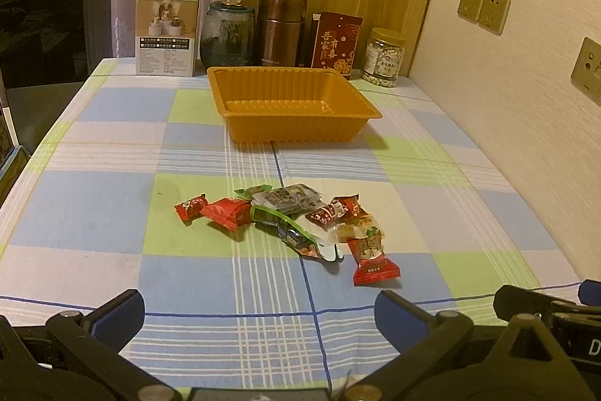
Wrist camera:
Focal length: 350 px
Operator: please estimate depth for the red packet at pixel (x=231, y=213)
Robot: The depth is 15.8 in.
Operator: Before I go further, how long is the red packet at pixel (x=231, y=213)?
Robot: Roughly 2.4 in.
Operator: How far does the camera sit from the orange plastic tray?
Robot: It's roughly 27.5 in from the lens.
